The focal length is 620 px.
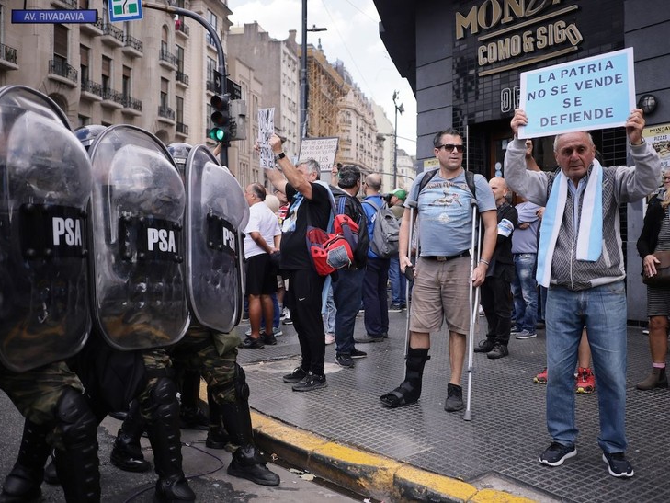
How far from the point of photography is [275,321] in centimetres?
805

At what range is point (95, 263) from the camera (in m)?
2.73

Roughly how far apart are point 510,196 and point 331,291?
2.58 metres

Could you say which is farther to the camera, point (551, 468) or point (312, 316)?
point (312, 316)

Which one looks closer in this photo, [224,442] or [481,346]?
[224,442]

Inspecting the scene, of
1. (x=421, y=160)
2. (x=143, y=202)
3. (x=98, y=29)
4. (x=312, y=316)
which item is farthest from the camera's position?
(x=98, y=29)

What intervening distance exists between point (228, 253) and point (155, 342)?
65 centimetres

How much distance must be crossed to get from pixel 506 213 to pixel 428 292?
263cm

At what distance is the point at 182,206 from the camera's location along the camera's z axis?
3.13m

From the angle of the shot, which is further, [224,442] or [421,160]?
[421,160]

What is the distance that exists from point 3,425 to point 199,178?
2507 mm

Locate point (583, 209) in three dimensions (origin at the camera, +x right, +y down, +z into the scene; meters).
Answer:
(1.43, -0.24, 3.54)

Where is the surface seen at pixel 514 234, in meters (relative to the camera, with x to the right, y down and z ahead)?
(2.16, -0.21, 7.44)

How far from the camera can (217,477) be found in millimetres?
3618

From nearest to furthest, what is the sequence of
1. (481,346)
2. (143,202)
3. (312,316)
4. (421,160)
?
(143,202) → (312,316) → (481,346) → (421,160)

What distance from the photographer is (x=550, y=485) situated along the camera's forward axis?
10.6 ft

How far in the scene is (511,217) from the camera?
6.97 meters

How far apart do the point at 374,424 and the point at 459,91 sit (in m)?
7.46

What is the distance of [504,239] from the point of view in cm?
689

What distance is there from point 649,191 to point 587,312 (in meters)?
0.74

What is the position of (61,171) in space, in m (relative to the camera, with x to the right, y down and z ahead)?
(-1.09, -0.32, 2.47)

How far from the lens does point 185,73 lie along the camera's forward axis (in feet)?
134

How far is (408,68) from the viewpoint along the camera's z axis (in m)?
15.8
